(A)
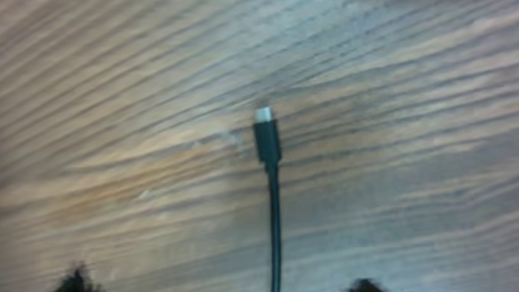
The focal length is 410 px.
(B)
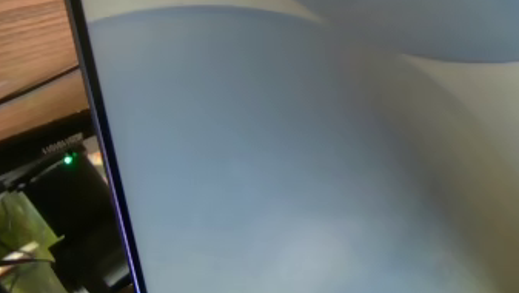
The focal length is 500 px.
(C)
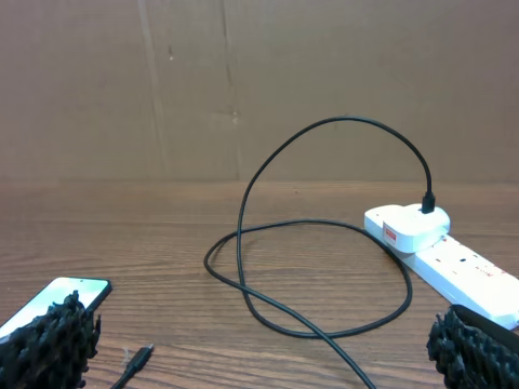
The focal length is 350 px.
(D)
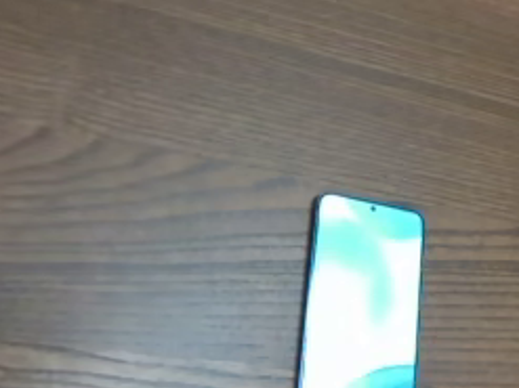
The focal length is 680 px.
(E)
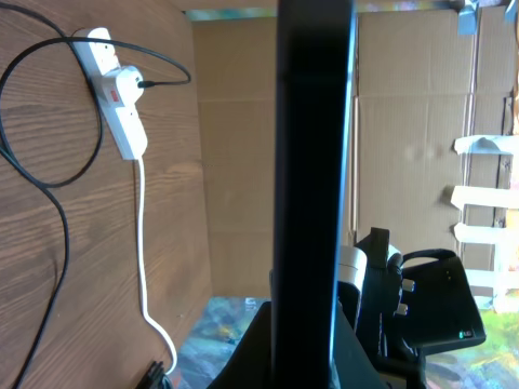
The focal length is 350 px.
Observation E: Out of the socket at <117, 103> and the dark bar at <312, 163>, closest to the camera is the dark bar.
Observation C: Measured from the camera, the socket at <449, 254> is 35.5cm away.
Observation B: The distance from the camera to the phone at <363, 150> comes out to 7.3cm.
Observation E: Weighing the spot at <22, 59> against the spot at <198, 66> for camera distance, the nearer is the spot at <22, 59>.
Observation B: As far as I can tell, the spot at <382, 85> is 6.7cm from the camera.
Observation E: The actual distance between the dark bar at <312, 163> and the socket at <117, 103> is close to 54.2cm.
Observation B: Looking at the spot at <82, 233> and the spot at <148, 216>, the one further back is the spot at <82, 233>.
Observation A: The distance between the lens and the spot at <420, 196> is 20.2cm.
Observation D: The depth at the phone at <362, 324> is 41.0cm.
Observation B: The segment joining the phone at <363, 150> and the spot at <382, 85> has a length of 1.1cm.
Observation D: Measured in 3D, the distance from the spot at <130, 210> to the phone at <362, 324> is 15.2cm.
